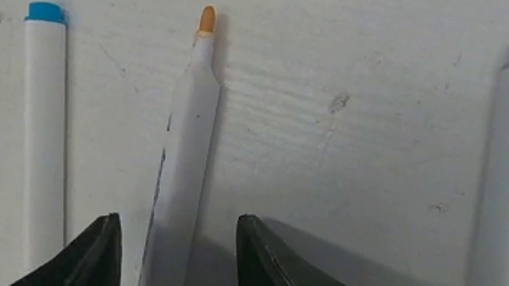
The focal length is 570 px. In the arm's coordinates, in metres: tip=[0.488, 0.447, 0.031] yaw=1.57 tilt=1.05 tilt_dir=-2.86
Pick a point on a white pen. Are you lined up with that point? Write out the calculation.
White pen: at (176, 209)
Where the gripper would land if lowered vertically: (191, 207)
Error right in the picture ≈ -0.004 m
Error up in the picture ≈ 0.000 m
Picture right, in the arm's axes = (cos(yaw), sin(yaw)) = (cos(1.57), sin(1.57)) = (0.001, 1.000)
Picture up, in the arm's axes = (-sin(yaw), cos(yaw)) = (-1.000, 0.001)
Move = error right × picture right + error up × picture up = -0.004 × (0.001, 1.000) + 0.000 × (-1.000, 0.001) = (0.000, -0.004) m
New position = tip + move = (0.488, 0.447) + (0.000, -0.004) = (0.488, 0.443) m
Distance to move = √(0.000² + (-0.004)²) = 0.004 m
Lined up (within 0.02 m)? 0.004 < 0.02, so yes
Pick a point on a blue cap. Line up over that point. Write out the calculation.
Blue cap: at (48, 12)
Where the gripper would land if lowered vertically: (191, 207)
Error right in the picture ≈ -0.046 m
Error up in the picture ≈ 0.060 m
Picture right, in the arm's axes = (cos(yaw), sin(yaw)) = (cos(1.57), sin(1.57)) = (0.001, 1.000)
Picture up, in the arm's axes = (-sin(yaw), cos(yaw)) = (-1.000, 0.001)
Move = error right × picture right + error up × picture up = -0.046 × (0.001, 1.000) + 0.060 × (-1.000, 0.001) = (-0.060, -0.046) m
New position = tip + move = (0.488, 0.447) + (-0.060, -0.046) = (0.428, 0.401) m
Distance to move = √((-0.060)² + (-0.046)²) = 0.076 m
Already lined up (within 0.02 m)? 0.076 ≥ 0.02, so no
